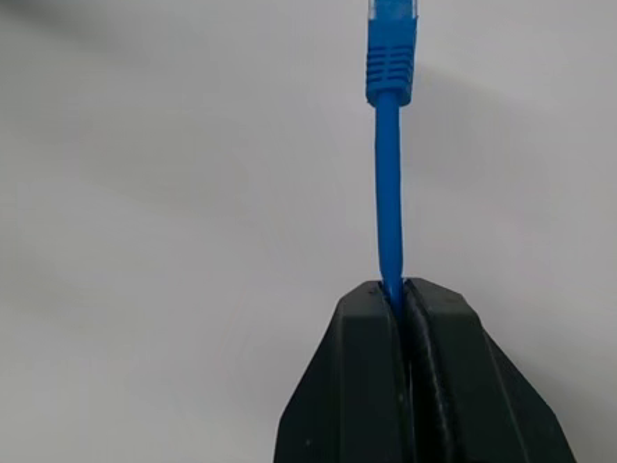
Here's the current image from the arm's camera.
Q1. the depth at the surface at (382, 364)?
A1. 69 mm

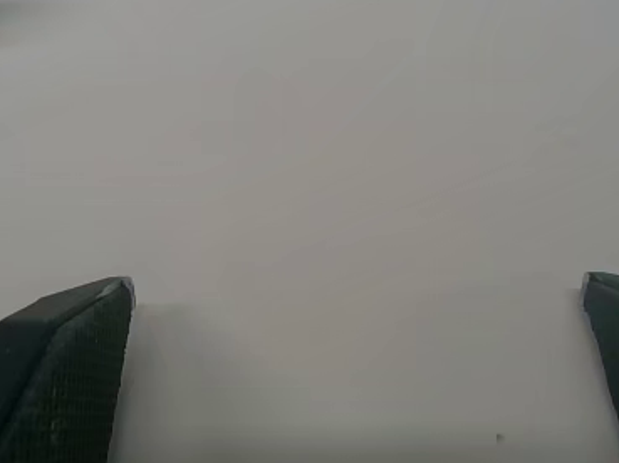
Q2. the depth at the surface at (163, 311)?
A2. 107 mm

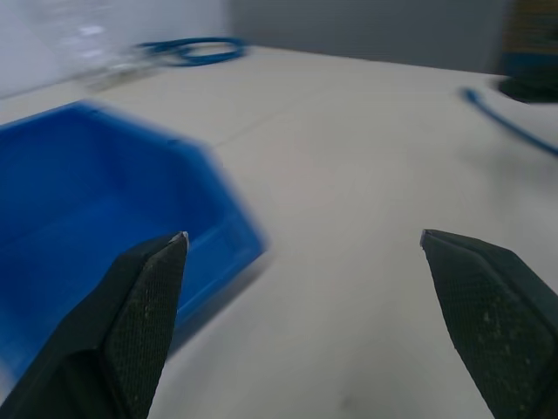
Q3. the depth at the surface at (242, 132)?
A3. 395 mm

